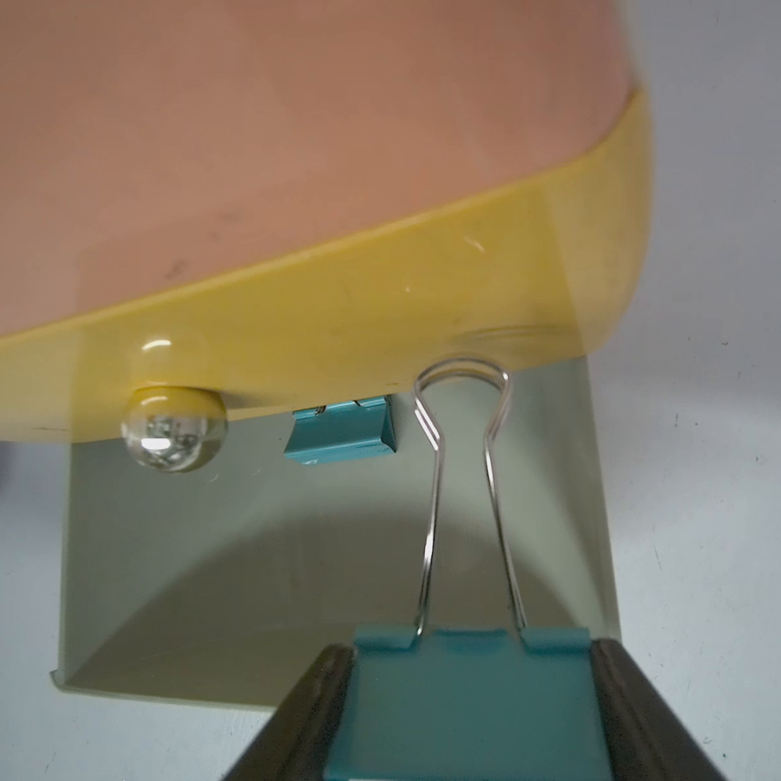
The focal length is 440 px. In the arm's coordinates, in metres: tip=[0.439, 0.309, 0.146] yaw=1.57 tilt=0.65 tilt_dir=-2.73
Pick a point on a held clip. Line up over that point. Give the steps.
Held clip: at (470, 702)
Going straight down, the gripper lands at: (448, 654)
Offset right in the picture ≈ 0.008 m
Offset up in the picture ≈ 0.001 m
Picture right, in the arm's axes = (cos(yaw), sin(yaw)) = (cos(1.57), sin(1.57)) = (0.001, 1.000)
Picture up, in the arm's axes = (-sin(yaw), cos(yaw)) = (-1.000, 0.001)
Move = offset right · picture right + offset up · picture up = 0.008 · (0.001, 1.000) + 0.001 · (-1.000, 0.001) = (-0.001, 0.008) m
Target = tip + move = (0.439, 0.309) + (-0.001, 0.008) = (0.438, 0.317) m
Length of the move = √((-0.001)² + 0.008²) = 0.008 m
Lined up before the move (within 0.02 m)? 0.008 < 0.02, so yes
